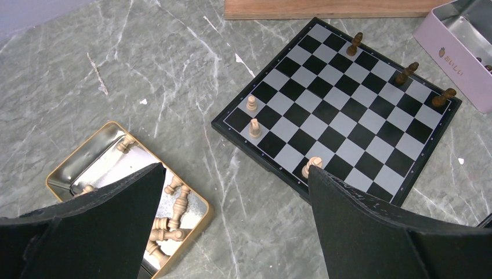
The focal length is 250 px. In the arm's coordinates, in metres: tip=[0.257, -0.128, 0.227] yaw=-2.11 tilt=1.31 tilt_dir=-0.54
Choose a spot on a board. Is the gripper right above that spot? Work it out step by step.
Board: at (337, 114)
Going straight down, the gripper lands at: (241, 218)
Offset right in the image: about 0.145 m
Offset up in the image: about 0.150 m
Image right, in the arm's axes = (cos(yaw), sin(yaw)) = (cos(-2.11), sin(-2.11)) = (-0.513, -0.858)
Image up, in the arm's axes = (-sin(yaw), cos(yaw)) = (0.858, -0.513)
Move = offset right * image right + offset up * image up = 0.145 * (-0.513, -0.858) + 0.150 * (0.858, -0.513) = (0.054, -0.201) m
New position = tip + move = (0.257, -0.128) + (0.054, -0.201) = (0.311, -0.329) m
Length of the move = sqrt(0.054^2 + (-0.201)^2) = 0.208 m
Lined up (within 0.02 m)? 0.208 >= 0.02, so no
